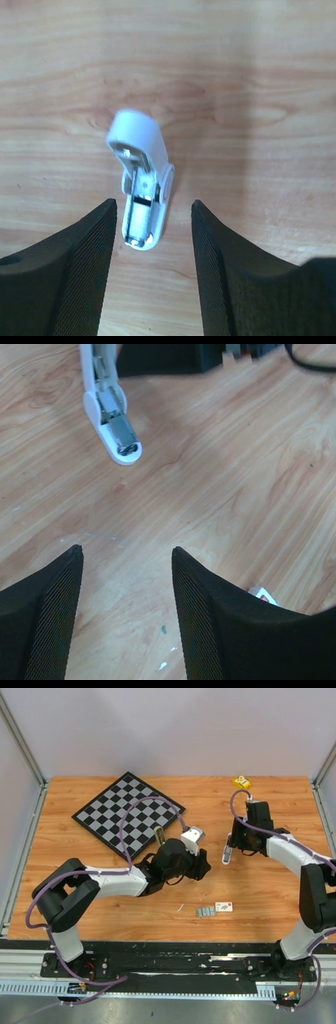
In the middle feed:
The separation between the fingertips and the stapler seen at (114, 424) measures 134 mm.
